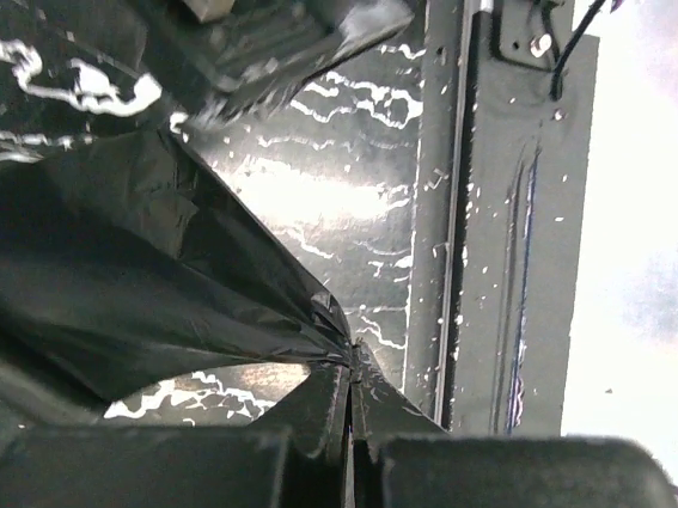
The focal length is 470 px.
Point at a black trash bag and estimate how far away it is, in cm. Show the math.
Pixel: (118, 259)
Edges: (131, 134), (170, 376)
Size in the image = √((170 − 131)² + (376 − 134)²) = 245 px
Real size ≈ 13.9 cm
Distance = focal length × real size ÷ size in the image = 470 × 13.9 ÷ 245 = 26.7 cm
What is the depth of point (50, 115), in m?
0.236
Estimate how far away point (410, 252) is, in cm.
33.3
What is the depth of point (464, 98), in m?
0.346
